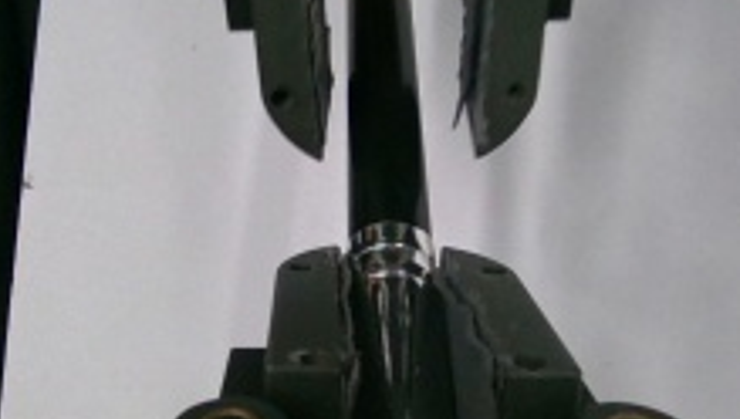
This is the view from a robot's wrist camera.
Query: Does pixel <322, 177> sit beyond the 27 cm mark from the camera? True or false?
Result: False
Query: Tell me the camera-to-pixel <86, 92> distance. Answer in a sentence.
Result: Pixel <86, 92> sits 19.2 cm from the camera.
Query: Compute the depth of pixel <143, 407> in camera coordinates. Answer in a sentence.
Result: Pixel <143, 407> appears at a camera distance of 18.0 cm.
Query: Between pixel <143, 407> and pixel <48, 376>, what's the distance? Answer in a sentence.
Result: The vector from pixel <143, 407> to pixel <48, 376> has a length of 2.7 cm.
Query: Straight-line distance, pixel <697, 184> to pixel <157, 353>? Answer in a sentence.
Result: The 3D distance between pixel <697, 184> and pixel <157, 353> comes to 14.0 cm.
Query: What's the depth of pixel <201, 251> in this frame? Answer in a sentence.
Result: In camera coordinates, pixel <201, 251> has a depth of 18.5 cm.
